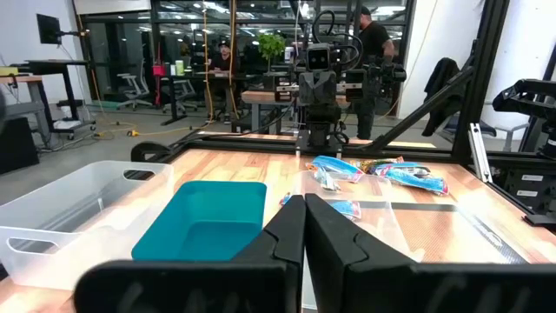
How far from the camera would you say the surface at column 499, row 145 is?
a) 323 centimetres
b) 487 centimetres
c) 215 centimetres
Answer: c)
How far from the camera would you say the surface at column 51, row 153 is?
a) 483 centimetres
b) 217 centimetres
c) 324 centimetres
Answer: c)
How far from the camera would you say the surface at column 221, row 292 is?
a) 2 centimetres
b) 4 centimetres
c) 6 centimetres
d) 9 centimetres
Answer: b)
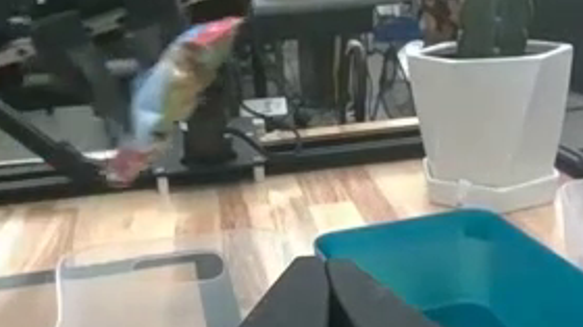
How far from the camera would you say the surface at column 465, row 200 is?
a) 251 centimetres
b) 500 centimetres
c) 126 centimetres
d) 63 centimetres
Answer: d)
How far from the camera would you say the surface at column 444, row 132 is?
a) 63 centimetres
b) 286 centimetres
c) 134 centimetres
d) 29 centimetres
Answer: a)
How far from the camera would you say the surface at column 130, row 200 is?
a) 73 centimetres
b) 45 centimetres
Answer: a)
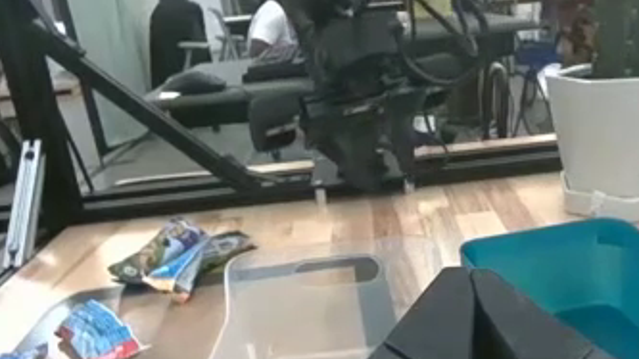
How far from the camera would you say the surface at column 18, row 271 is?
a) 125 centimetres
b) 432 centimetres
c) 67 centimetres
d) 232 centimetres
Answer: c)
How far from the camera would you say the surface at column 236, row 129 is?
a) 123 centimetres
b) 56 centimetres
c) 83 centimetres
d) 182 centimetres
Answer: a)
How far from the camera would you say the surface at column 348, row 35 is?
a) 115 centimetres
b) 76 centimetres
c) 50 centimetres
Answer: c)
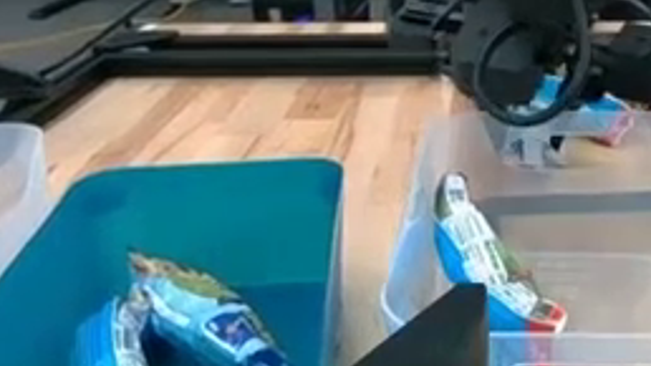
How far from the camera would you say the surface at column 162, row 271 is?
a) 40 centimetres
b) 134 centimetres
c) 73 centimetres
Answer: a)
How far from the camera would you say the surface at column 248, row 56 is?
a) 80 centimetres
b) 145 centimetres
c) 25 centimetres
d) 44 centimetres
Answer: a)
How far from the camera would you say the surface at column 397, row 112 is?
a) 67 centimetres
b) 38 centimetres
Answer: a)
